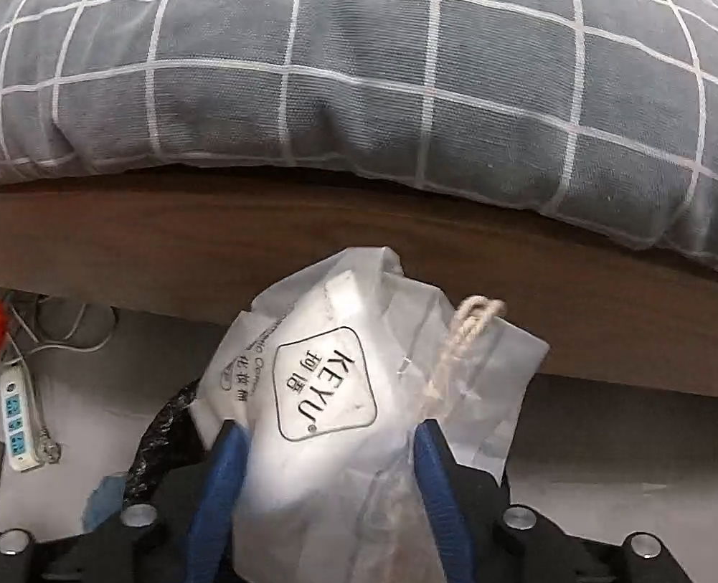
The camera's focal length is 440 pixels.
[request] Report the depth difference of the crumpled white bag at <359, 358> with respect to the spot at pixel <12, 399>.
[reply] -423 mm.
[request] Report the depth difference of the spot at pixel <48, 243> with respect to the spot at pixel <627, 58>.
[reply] 151 mm.
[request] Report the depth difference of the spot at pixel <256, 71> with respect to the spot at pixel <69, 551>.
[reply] 73 mm.
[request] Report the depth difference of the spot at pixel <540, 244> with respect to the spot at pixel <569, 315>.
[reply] -49 mm.
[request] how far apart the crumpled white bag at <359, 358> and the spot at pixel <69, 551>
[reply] 82 mm.
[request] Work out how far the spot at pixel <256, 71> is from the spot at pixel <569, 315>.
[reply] 211 mm.
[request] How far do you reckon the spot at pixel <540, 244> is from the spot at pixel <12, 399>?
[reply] 749 mm.
